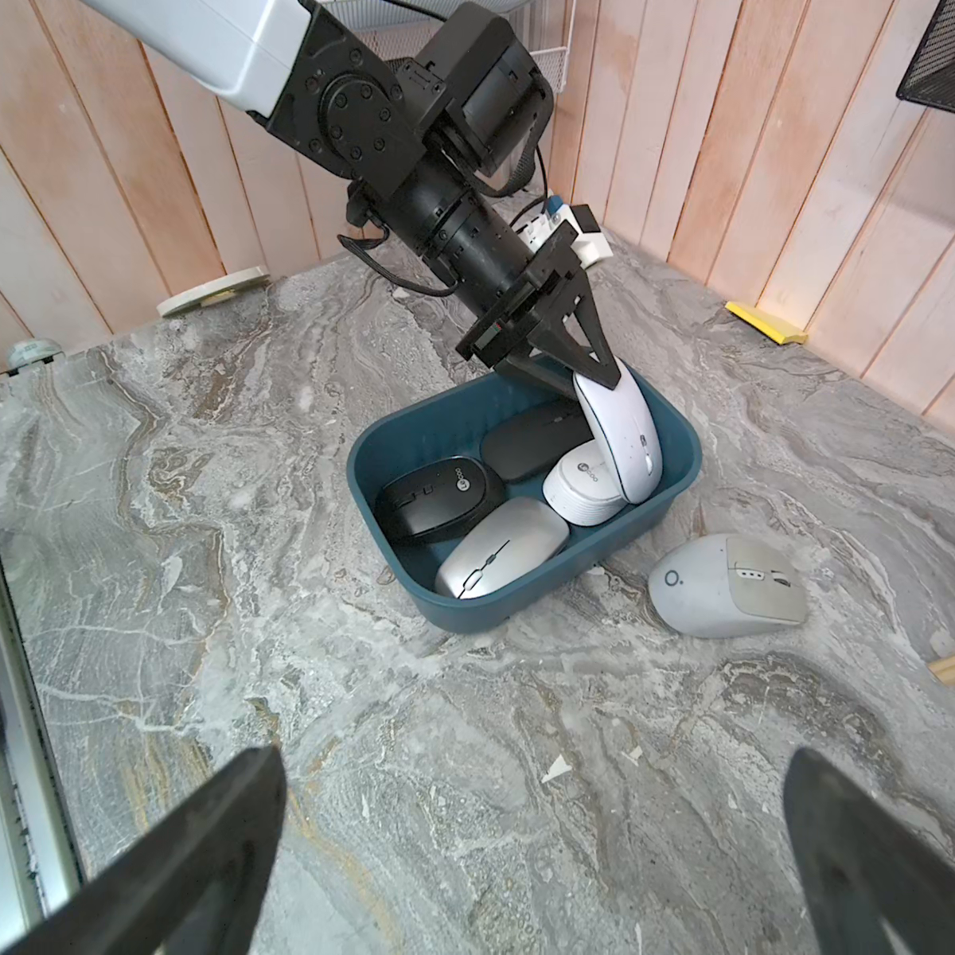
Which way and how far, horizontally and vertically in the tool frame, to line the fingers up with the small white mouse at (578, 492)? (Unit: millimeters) right by 30 / down by 111
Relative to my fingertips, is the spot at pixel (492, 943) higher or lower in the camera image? lower
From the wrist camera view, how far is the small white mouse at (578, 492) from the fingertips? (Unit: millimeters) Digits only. 323
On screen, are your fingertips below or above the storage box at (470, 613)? below
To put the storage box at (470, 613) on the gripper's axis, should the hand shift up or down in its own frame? down
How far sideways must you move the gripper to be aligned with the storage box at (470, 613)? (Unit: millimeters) left by 42
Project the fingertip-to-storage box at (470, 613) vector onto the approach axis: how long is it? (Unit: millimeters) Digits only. 194
